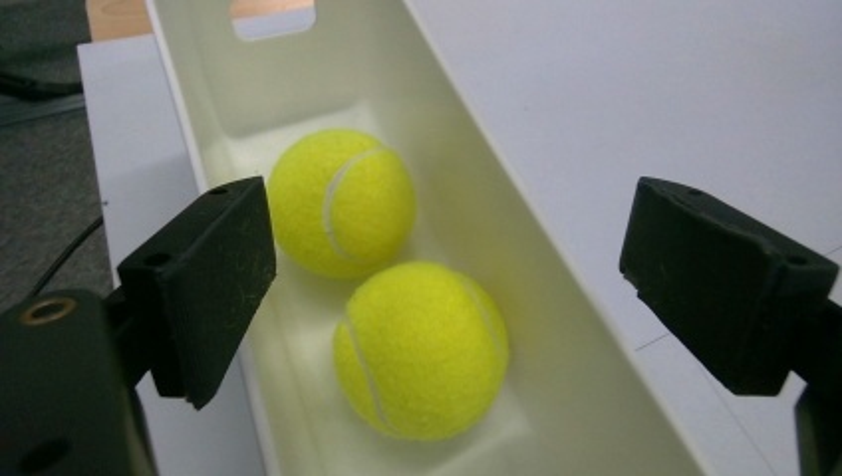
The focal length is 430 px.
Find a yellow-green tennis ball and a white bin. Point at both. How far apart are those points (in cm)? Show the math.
Yellow-green tennis ball: at (420, 336), depth: about 15.7 cm
White bin: at (342, 74), depth: about 25.1 cm
Difference across the image: about 13.9 cm
Depth difference = 25.1 - 15.7 = 9.4 cm
Distance = sqrt(difference across the image^2 + depth difference^2) = sqrt(13.9^2 + 9.4^2) = 16.8 cm
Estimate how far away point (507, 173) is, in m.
0.142
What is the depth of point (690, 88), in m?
0.315
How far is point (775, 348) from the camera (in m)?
0.068
